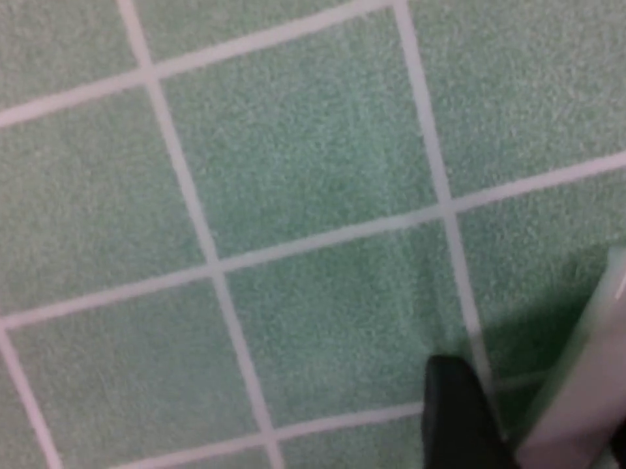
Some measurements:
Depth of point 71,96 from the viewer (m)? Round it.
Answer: It's about 0.11 m away.
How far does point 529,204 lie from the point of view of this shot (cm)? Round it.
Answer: It's roughly 11 cm from the lens.
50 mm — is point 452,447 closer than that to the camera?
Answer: No
